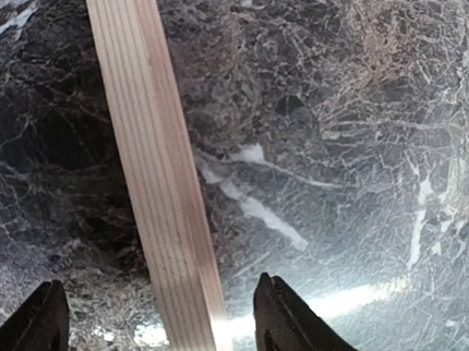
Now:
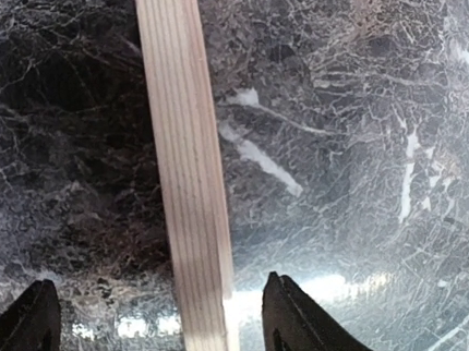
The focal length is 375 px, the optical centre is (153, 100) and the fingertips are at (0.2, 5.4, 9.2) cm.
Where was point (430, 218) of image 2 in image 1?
[440, 262]
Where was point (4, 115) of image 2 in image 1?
[4, 172]
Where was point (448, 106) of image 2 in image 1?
[465, 147]
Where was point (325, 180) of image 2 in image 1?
[332, 233]
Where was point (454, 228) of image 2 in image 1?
[465, 269]
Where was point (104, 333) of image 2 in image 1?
out of view
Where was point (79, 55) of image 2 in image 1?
[76, 112]
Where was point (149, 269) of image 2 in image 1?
[151, 320]
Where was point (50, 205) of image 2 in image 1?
[53, 260]
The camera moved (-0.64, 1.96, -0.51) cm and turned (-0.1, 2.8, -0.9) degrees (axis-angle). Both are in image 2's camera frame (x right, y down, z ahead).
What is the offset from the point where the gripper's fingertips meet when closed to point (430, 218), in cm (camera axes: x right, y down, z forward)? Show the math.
Same point in image 1: (440, 262)
Lens distortion: too large to triangulate
Estimated depth ≈ 13.1 cm
Right of the camera ≈ 12.5 cm
Down from the camera ≈ 5.3 cm
Offset = (right, down, depth) − fingertips = (12.5, 5.3, 13.1) − (0.2, 5.4, 9.2) = (12.3, -0.1, 3.9) cm
Is that point where the fingertips would close? no
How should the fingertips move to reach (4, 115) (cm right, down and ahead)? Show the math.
Same point in image 1: (4, 172)
Lens distortion: too large to triangulate
Estimated depth ≈ 12.9 cm
Right of the camera ≈ -5.4 cm
Down from the camera ≈ 0.5 cm
Offset = (right, down, depth) − fingertips = (-5.4, 0.5, 12.9) − (0.2, 5.4, 9.2) = (-5.6, -4.9, 3.7) cm
Is that point where the fingertips would close? no
